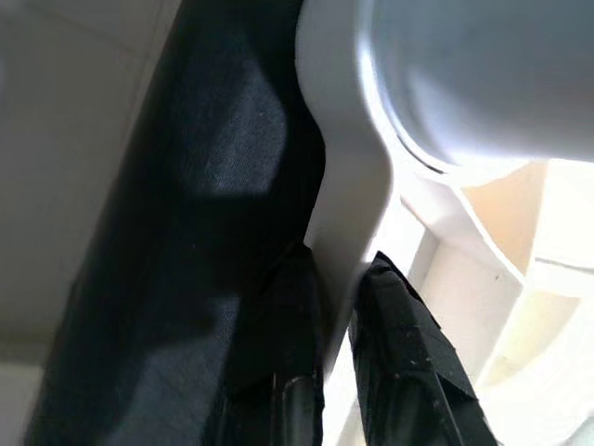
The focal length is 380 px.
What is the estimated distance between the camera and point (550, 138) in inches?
2.66

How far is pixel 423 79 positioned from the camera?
0.07 metres

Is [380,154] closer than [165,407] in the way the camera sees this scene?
Yes

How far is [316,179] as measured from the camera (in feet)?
0.36

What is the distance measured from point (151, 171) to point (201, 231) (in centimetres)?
2.0

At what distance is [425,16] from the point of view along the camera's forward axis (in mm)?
69

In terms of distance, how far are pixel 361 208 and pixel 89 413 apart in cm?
9.2

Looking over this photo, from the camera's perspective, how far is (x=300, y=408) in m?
0.06

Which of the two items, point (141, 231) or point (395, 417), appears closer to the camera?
point (395, 417)

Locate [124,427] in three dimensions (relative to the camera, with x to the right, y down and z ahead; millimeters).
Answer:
(-50, 62, 110)

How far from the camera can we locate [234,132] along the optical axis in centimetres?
9.9

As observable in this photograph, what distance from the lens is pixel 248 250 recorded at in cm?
10.8

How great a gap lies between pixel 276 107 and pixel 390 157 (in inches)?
1.48

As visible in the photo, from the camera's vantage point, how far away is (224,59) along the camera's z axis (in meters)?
0.09

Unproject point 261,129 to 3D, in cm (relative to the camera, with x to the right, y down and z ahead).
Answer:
(-0.9, -2.3, 10.1)

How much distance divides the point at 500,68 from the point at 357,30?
0.086 ft

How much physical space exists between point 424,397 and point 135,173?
0.08m

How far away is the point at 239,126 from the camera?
99 mm

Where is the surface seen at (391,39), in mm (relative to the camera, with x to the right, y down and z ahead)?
(18, -33, 72)

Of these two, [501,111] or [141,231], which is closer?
[501,111]
